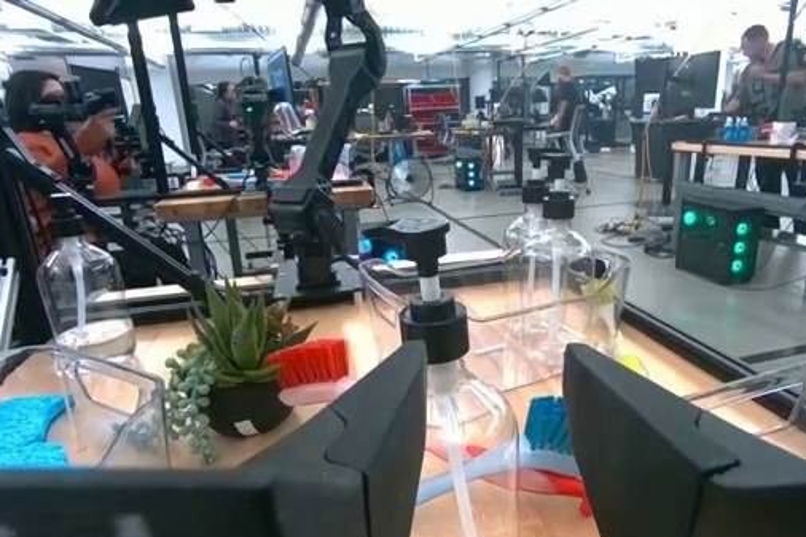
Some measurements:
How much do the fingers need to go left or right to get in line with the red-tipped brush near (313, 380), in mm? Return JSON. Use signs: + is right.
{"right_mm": -110}
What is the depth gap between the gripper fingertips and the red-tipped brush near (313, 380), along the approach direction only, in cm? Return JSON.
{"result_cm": 24.8}
